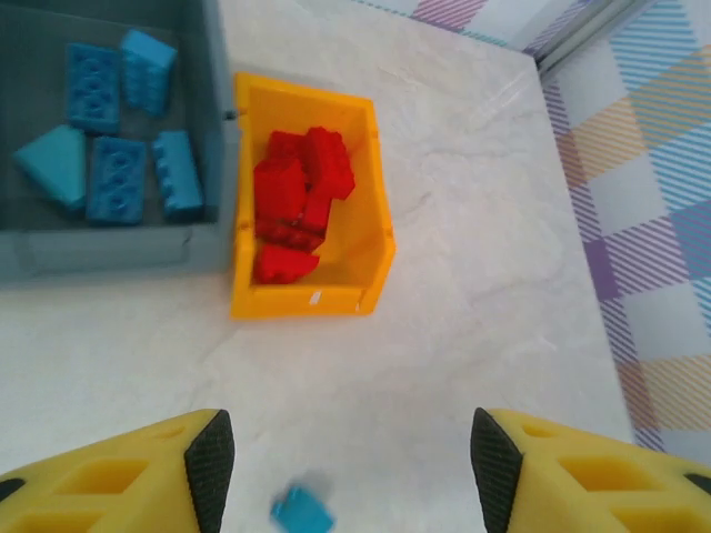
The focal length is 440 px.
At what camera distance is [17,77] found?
12.83 inches

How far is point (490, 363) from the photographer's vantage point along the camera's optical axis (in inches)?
17.70

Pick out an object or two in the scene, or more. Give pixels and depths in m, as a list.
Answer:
- grey-blue bin [112, 250]: 0.272 m

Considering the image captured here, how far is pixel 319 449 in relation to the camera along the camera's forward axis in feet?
1.149

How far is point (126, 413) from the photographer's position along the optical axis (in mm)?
299

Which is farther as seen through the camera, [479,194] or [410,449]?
[479,194]

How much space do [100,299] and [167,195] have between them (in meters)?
0.089

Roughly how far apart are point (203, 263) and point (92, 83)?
168mm

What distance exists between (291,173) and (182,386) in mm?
181

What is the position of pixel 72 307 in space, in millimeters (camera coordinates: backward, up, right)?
(-303, -27, -194)

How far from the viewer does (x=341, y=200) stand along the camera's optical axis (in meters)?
0.400

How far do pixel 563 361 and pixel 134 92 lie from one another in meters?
0.505

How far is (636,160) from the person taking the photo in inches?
22.83

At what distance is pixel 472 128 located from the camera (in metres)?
0.542

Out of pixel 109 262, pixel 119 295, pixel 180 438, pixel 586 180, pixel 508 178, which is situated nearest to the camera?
pixel 180 438

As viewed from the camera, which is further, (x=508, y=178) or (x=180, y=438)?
(x=508, y=178)

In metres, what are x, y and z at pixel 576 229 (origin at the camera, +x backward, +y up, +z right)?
(-0.574, 0.051, 0.301)

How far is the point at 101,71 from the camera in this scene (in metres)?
0.332
